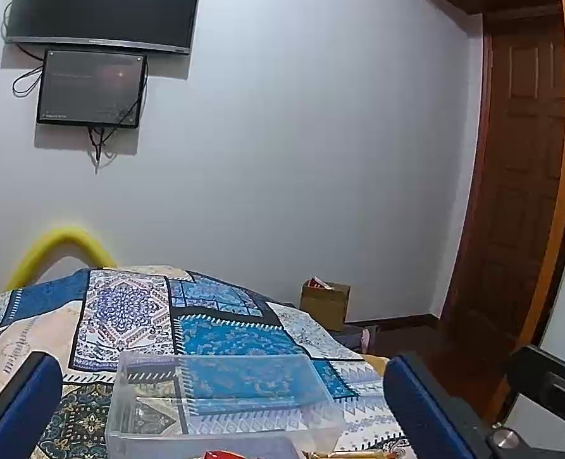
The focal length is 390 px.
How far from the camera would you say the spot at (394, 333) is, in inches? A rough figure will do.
88
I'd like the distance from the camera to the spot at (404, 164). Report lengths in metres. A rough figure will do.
2.02
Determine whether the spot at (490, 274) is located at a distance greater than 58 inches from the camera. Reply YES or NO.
YES
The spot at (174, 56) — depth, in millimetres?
1400
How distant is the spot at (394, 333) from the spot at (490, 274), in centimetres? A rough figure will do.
68
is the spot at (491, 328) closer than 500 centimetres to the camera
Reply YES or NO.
YES
